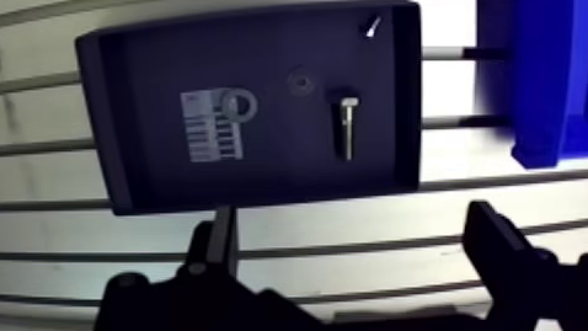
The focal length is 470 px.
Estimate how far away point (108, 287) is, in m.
0.12
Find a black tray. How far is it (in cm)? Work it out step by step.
Pixel: (303, 53)
Opposite edges: (91, 121), (420, 93)
Span in the image = √((420 − 91)² + (121 − 93)²) = 330 px
True span ≈ 21.0 cm
Depth = focal length × true span ÷ span in the image = 470 × 21.0 ÷ 330 = 29.9 cm
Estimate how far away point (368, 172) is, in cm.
32.6
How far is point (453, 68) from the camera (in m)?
0.30
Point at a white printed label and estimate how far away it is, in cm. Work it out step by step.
Pixel: (214, 134)
Opposite edges: (207, 90), (217, 161)
Span in the image = √((217 − 207)² + (161 − 90)²) = 72 px
True span ≈ 4.9 cm
Depth = focal length × true span ÷ span in the image = 470 × 4.9 ÷ 72 = 32.0 cm
